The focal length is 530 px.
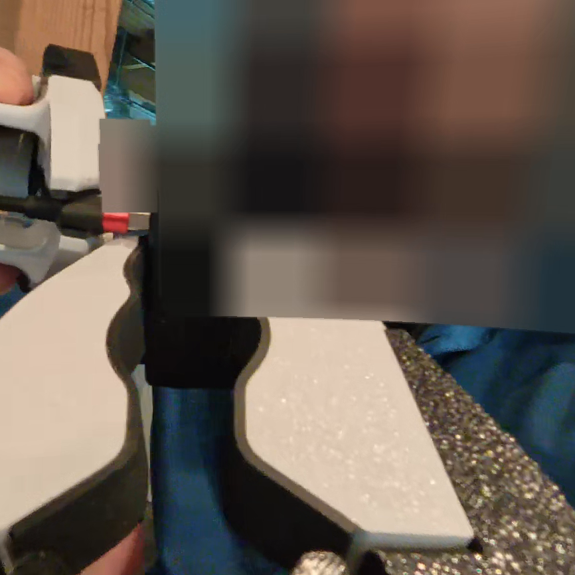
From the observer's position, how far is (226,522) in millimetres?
382

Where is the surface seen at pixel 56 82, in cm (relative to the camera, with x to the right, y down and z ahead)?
(-6.5, -5.7, 13.7)

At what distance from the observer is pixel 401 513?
0.069m

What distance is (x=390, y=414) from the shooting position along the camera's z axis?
0.270 feet

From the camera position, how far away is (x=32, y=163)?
173 mm

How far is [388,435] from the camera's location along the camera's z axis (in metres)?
0.079

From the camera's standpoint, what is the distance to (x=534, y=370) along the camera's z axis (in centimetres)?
36.7

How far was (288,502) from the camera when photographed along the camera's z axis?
68 mm

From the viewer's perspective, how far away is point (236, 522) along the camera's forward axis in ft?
0.252

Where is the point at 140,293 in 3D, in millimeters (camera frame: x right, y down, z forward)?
(-35, 1, 119)

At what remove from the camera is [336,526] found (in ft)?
0.217

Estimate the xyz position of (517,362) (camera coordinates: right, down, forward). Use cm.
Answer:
(13.8, 4.6, 37.3)
